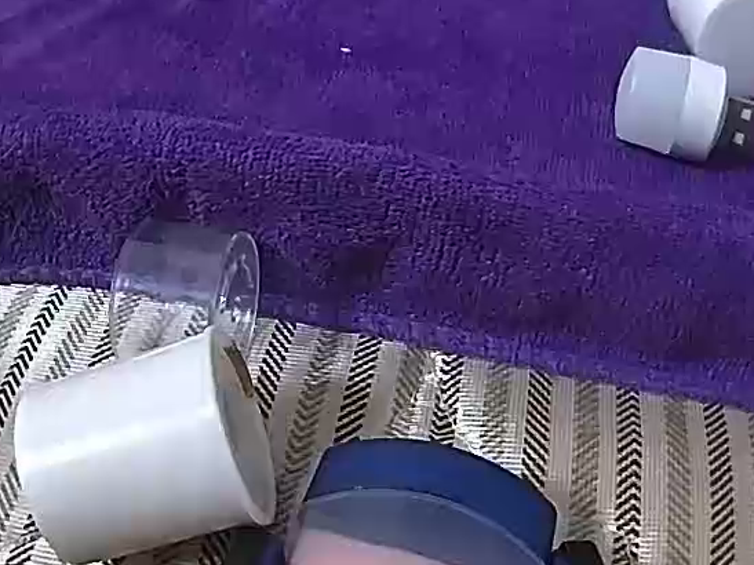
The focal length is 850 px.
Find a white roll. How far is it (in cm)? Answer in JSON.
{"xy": [146, 452], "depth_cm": 10.7}
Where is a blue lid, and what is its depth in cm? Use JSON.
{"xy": [383, 465], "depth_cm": 11.4}
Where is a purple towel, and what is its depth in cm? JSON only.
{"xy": [361, 42], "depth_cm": 21.1}
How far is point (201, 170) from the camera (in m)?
0.13
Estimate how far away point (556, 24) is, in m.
0.22
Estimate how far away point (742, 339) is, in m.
0.13
